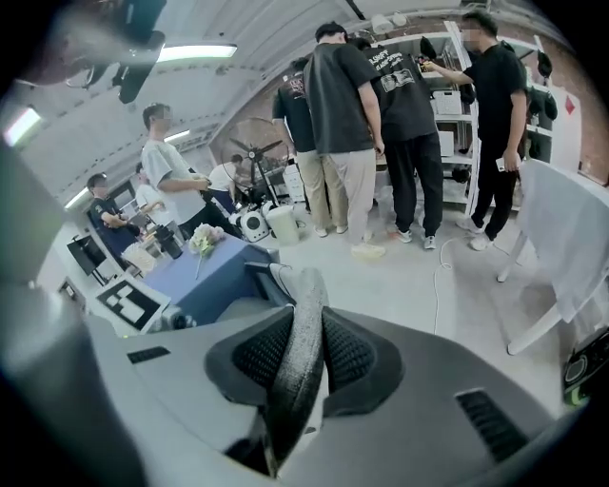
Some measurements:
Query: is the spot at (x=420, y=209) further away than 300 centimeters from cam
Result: No
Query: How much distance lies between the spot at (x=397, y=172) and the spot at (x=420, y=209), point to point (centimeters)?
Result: 66 centimeters
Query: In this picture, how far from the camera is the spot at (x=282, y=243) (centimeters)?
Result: 169 centimeters
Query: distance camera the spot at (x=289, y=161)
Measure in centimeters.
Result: 255 centimeters
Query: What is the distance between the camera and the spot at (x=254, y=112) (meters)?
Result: 2.56 meters
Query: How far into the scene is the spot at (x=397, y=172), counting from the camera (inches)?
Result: 34 inches
